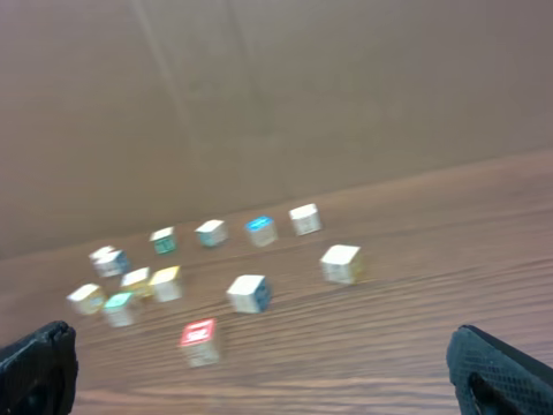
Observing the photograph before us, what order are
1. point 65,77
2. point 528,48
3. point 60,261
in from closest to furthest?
1. point 528,48
2. point 65,77
3. point 60,261

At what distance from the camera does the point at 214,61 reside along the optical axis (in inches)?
22.72

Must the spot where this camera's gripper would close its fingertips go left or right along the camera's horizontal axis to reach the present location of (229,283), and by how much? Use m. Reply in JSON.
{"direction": "left", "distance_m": 0.058}

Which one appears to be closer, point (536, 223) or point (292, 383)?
point (292, 383)

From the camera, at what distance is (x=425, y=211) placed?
1.587ft

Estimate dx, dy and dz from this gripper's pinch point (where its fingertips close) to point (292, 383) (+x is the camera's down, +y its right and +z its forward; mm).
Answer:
(113, 15, 218)

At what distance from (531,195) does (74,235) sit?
2.811 feet

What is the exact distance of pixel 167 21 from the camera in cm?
56.4

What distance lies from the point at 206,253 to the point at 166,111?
0.25m

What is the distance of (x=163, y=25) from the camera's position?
56.8 centimetres

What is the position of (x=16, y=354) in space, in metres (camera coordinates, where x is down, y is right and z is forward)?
(0.029, -0.052, 0.073)

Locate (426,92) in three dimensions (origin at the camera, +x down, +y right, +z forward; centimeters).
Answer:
(-16.5, 21.6, 53.8)

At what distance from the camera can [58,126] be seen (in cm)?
69.9

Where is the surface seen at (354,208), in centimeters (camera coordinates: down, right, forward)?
(0.1, 11.5, 55.5)

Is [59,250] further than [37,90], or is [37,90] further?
[59,250]

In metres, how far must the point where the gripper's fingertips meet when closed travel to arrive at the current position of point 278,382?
0.25

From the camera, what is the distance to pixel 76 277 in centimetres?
64.6

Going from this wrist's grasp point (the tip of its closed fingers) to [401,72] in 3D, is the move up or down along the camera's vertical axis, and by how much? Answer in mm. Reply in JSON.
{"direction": "up", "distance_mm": 227}

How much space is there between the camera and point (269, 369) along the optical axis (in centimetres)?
33.4

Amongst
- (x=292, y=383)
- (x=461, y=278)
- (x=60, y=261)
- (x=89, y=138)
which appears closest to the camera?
(x=292, y=383)

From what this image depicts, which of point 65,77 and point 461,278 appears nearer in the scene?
point 461,278

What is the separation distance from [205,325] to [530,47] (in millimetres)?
532

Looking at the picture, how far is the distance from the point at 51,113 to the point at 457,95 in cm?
70.0

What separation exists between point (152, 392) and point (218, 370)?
6.6 centimetres

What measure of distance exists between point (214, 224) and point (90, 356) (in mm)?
246

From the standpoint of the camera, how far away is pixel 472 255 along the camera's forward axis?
38.3 cm

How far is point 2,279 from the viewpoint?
0.75m
